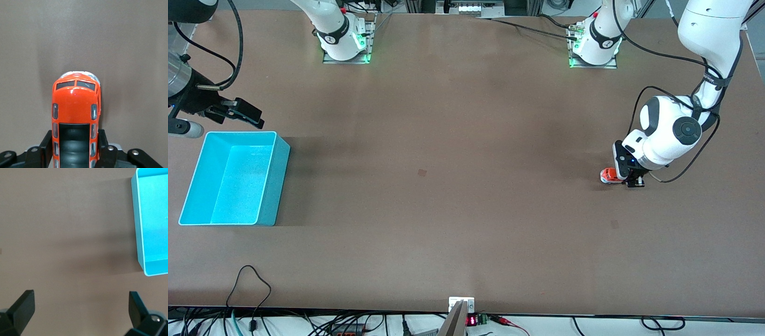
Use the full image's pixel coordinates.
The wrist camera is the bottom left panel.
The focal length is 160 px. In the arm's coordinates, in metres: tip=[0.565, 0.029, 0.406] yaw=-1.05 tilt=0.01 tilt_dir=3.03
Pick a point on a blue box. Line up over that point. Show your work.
Blue box: pixel (139, 240)
Going straight down, the gripper lands at: (90, 239)
Error right in the picture ≈ 0.160 m
Error up in the picture ≈ 0.002 m
Picture right, in the arm's axes = (cos(yaw), sin(yaw)) = (cos(-1.05), sin(-1.05)) = (0.498, -0.867)
Picture up, in the arm's axes = (-sin(yaw), cos(yaw)) = (0.867, 0.498)
Move = error right * picture right + error up * picture up = 0.160 * (0.498, -0.867) + 0.002 * (0.867, 0.498) = (0.081, -0.138) m
New position = tip + move = (0.565, 0.029) + (0.081, -0.138) = (0.646, -0.109) m
Distance to move = sqrt(0.081^2 + (-0.138)^2) = 0.160 m
Lined up to begin with (within 0.02 m)? 0.160 >= 0.02, so no
